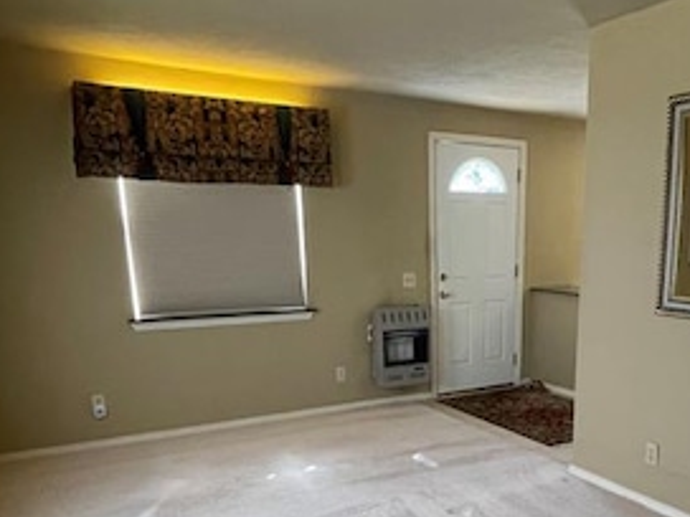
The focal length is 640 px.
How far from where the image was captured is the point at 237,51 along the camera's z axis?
4.06m

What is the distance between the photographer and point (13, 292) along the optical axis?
4223 millimetres

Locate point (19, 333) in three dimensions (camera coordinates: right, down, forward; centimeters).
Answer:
(-182, 50, 423)

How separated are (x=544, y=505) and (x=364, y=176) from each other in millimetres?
2851

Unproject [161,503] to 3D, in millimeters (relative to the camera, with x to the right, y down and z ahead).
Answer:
(-893, 1249, 3308)

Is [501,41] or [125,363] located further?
[125,363]

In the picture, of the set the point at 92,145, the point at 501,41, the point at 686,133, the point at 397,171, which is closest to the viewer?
the point at 686,133

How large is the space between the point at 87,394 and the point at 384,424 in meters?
1.86

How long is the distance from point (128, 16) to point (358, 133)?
1.80 metres

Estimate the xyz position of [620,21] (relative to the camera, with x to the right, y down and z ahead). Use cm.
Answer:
(128, -106, 303)

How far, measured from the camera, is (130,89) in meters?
4.35

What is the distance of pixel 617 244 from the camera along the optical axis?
119 inches

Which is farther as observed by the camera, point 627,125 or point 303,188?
point 303,188

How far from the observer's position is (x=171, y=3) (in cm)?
333

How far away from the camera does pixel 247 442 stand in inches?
168

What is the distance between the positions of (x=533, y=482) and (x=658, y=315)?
1.12m

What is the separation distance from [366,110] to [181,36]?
4.97 ft

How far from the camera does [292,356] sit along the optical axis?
190 inches

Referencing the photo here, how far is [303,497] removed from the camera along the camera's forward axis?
3.22m

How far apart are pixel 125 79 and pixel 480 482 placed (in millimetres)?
3138

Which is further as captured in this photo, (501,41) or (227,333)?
(227,333)

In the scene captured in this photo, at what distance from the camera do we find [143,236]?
4484 mm

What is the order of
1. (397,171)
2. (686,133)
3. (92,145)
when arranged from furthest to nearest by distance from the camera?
(397,171) > (92,145) > (686,133)
